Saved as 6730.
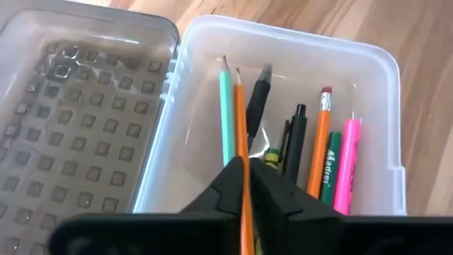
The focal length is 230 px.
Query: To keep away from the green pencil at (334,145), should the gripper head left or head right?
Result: left
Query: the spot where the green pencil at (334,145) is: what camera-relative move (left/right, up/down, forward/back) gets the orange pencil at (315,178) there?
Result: 1.5cm right, 2.0cm up and 0.7cm forward
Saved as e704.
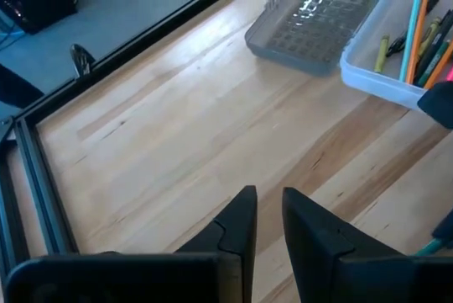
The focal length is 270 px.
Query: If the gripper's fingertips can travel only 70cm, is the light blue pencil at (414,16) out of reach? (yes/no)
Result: no
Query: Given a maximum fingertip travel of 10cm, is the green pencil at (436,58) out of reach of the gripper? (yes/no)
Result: yes
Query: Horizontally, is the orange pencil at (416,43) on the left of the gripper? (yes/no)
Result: no
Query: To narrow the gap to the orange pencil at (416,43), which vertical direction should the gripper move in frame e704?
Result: up
